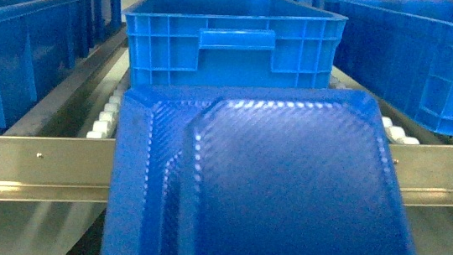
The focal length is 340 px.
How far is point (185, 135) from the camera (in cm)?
7.9
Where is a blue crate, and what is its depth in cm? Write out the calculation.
Position in the image: (188, 39)
Edge pixels: (128, 38), (338, 41)
Apparent size = √((338 - 128)² + (41 - 38)²) = 210 px
Actual size ≈ 29.5 cm
Distance = focal length × actual size / apparent size = 340 × 29.5 / 210 = 47.8 cm
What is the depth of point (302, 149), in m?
0.077
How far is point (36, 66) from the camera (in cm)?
55.6
